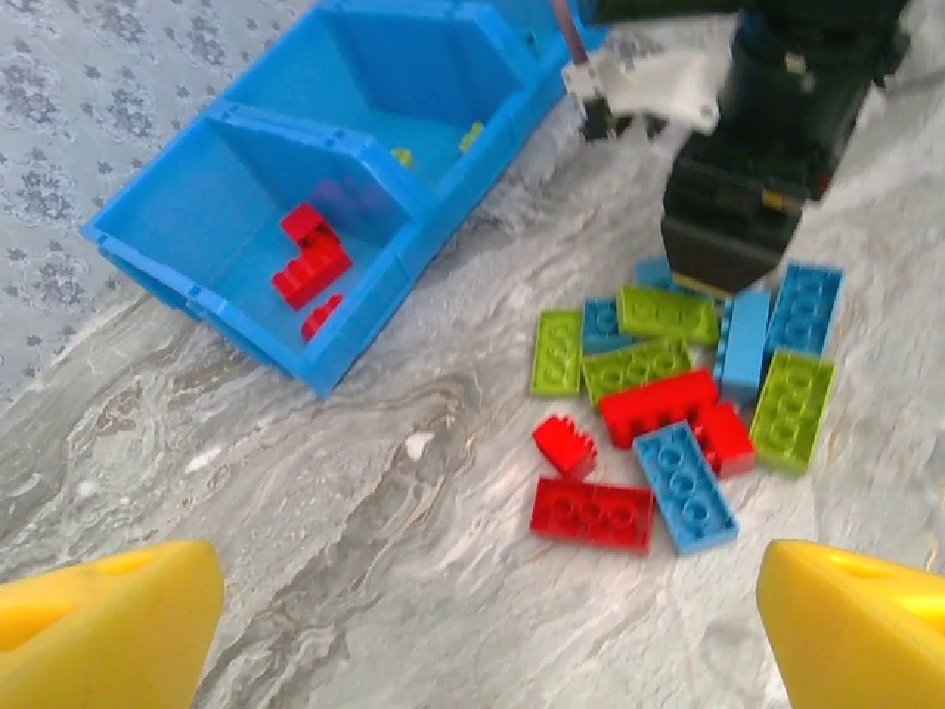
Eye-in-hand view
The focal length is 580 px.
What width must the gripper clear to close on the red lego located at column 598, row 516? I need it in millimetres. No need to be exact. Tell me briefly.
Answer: To fit around the red lego located at column 598, row 516, the fingers should spread 33mm.
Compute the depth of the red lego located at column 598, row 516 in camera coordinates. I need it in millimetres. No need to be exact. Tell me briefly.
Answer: The range from the camera to the red lego located at column 598, row 516 is 317mm.
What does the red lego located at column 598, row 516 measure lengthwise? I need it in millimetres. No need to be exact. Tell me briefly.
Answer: The actual length of the red lego located at column 598, row 516 is close to 64mm.
